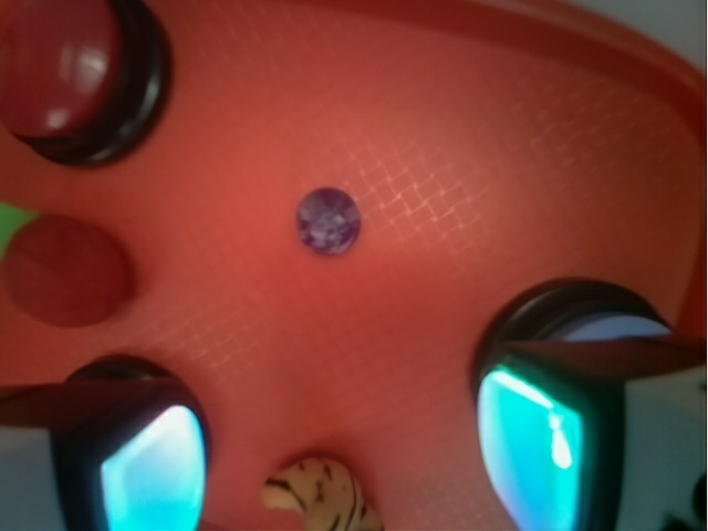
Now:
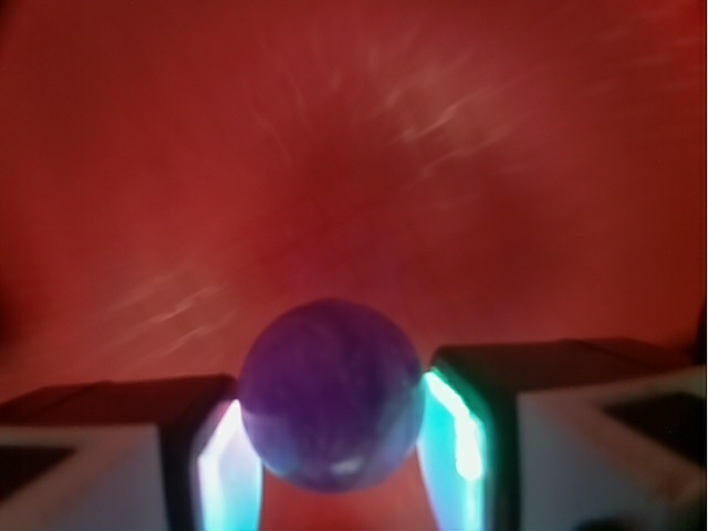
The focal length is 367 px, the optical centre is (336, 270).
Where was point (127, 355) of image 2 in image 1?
[208, 319]
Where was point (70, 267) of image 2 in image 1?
[179, 262]
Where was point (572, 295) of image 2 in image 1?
[482, 275]
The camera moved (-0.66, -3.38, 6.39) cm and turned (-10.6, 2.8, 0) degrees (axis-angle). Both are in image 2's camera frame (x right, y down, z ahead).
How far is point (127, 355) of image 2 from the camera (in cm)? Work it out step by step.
Match in image 1: (208, 319)
Lens distortion: small
Corrected for the turn = (208, 319) rotated by (10.6, -2.8, 0) degrees = (189, 251)
Shift in y = 251 - 355 = -104 px
Pixels from centre = 251 - 270 = -19 px
Depth = (focal length * move down - pixels from centre * move ahead) / shift = (367 * (-3.38) - (-19) * 6.39) / (-104) = (-1240.46 - (-121.41)) / (-104) = -1119.05 / (-104) = 10.8 cm
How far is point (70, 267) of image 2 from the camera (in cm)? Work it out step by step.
Match in image 1: (179, 262)
Lens distortion: too large to triangulate
Depth ~ 9.8 cm
